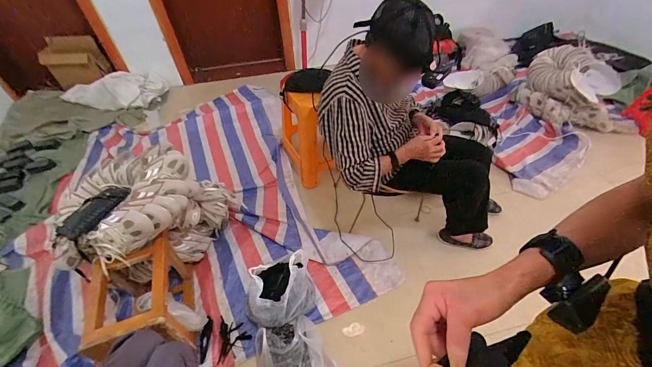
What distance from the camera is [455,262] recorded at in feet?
4.545

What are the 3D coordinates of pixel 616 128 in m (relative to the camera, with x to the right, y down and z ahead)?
(1.771, -0.338, 1.809)

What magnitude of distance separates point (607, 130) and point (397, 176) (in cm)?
163.6

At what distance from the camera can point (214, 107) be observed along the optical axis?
2.223 metres

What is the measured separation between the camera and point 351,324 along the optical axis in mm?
1141

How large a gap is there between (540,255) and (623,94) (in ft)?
8.021

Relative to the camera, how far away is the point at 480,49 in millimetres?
2262

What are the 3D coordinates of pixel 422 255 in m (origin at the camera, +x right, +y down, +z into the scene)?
(0.453, 0.341, 1.398)

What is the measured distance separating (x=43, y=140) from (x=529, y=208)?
2.913 m

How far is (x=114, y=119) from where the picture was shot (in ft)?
6.957

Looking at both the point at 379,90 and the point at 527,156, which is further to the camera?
the point at 527,156

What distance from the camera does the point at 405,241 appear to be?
142.7 cm

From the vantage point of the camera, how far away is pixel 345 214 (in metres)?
1.495

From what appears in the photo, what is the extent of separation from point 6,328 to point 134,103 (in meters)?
1.559

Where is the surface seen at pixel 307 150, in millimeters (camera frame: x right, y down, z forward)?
(-100, -173, 1565)

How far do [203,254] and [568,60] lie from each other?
2.394 m

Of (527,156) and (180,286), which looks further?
(527,156)

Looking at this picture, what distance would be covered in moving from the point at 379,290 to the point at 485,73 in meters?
1.613

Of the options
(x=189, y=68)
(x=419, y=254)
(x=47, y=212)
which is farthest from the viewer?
(x=189, y=68)

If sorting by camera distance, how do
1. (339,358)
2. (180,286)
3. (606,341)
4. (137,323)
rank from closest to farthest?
1. (606,341)
2. (137,323)
3. (339,358)
4. (180,286)

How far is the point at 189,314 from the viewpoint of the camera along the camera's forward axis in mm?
1016

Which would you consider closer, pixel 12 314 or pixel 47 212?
pixel 12 314

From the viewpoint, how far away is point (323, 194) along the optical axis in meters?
1.657
